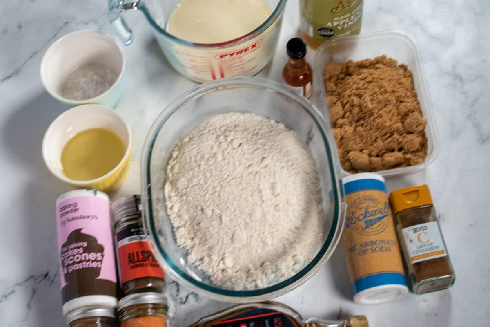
check: width of the small white ceramic bowl at (80, 124) < 20 cm? (yes/no) Answer: Yes.
Determine whether the clear glass bowl at (206, 108) is narrower than 9.1 cm. (yes/no) Answer: No.
how wide would u say the clear plastic tub at (370, 51) is
A rough figure will do. Answer: Approximately 12 cm.
Tell me the width of the ground cinnamon jar at (422, 240) in the real world. A rough figure will do. Answer: Approximately 4 cm.
Estimate the true distance between the clear glass bowl at (206, 108) and the allspice jar at (135, 249). A rough figure will do. Answer: Approximately 16 cm.
I need the length of the ground cinnamon jar at (422, 240). A rough figure will do. Answer: Approximately 10 cm.
In terms of depth, which comes first from the camera: the clear plastic tub at (370, 51) or the allspice jar at (135, 249)? Answer: The allspice jar.
